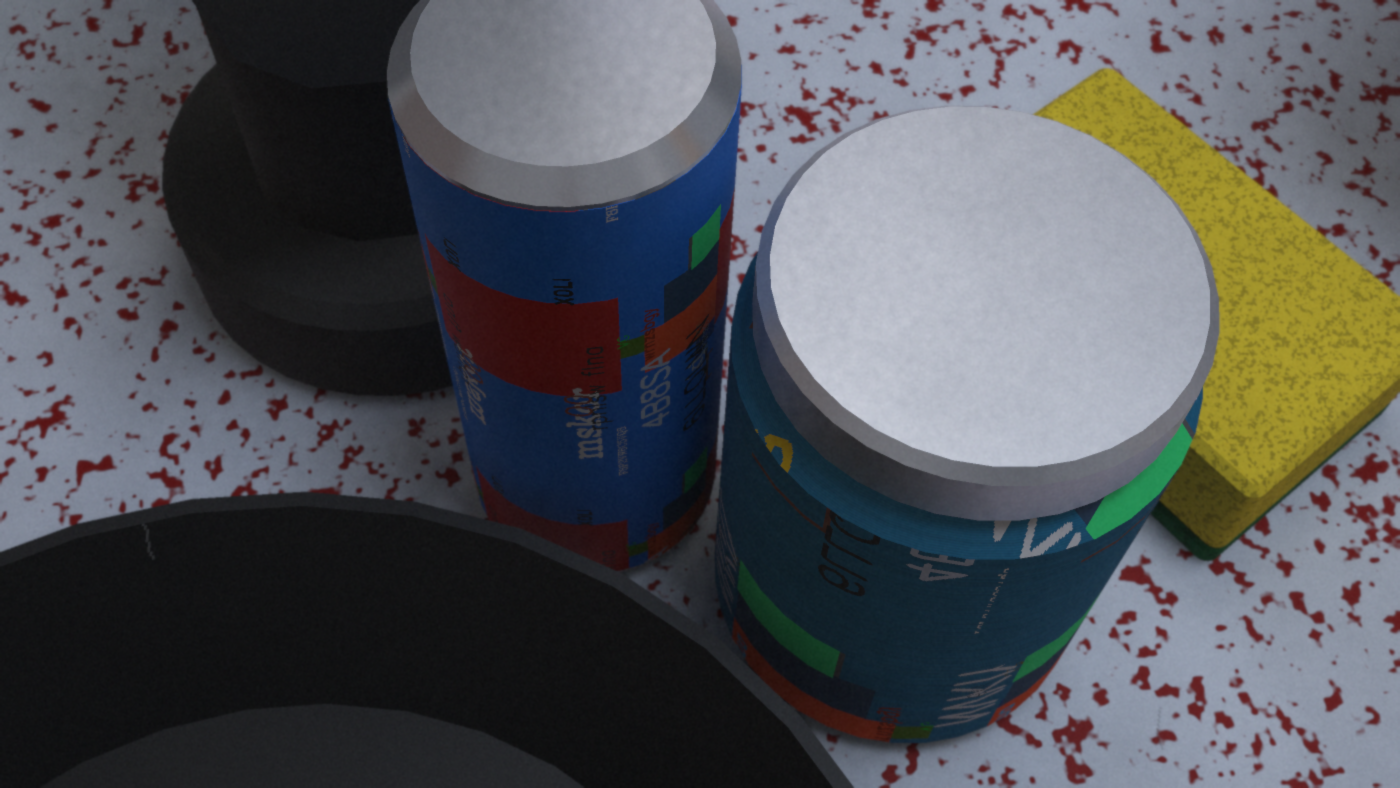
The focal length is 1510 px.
How much distance separates the camera from the surface at <338, 368> (cm)? Digits only.

33.3

Say the depth of the can at <578, 252>. Measure in cm. Digits only.

22.2

Tell me the distance from the viewpoint to the surface at <1217, 764>. Measure in cm. Digits only.

30.6

Along the viewing direction, how far away is the jar at <950, 412> (cm)? Digits only.

21.6

How far from the can at <578, 252> is the jar at <950, 412> (cm)? Digits only.

5.9

Compute the depth of the surface at <140, 726> in camera coordinates. Measure in cm. Digits only.

29.9

What's the depth to the surface at <20, 163> (cm)? Digits only.

37.9

